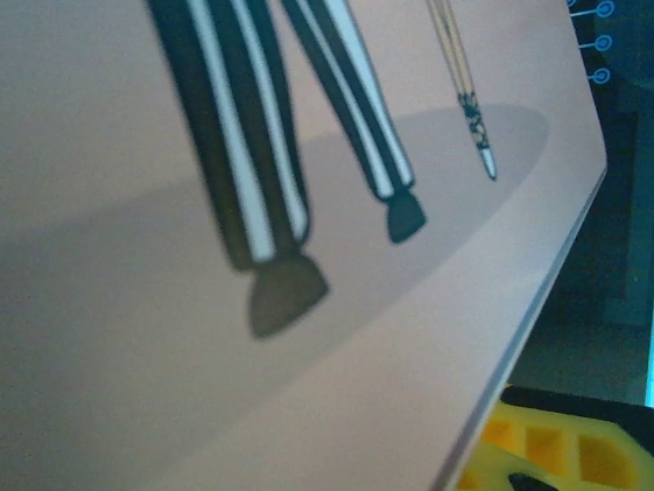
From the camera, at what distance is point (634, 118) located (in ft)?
1.732

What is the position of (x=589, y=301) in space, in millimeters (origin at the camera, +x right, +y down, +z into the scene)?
(346, 74, 591)

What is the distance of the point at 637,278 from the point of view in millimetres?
558

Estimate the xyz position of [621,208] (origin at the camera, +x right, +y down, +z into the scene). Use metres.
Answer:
(0.363, -0.046, 0.552)

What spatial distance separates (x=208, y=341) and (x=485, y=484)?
47 millimetres

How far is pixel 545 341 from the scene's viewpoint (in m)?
0.630

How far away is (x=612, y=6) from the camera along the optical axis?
0.519 m

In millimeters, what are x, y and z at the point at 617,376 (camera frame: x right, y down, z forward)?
(385, 173, 591)

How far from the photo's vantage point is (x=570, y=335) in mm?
610

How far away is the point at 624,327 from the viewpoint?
576 millimetres

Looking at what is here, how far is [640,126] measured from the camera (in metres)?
0.527

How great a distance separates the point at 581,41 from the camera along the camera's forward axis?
54.2cm

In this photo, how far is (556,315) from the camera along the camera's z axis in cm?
61.6
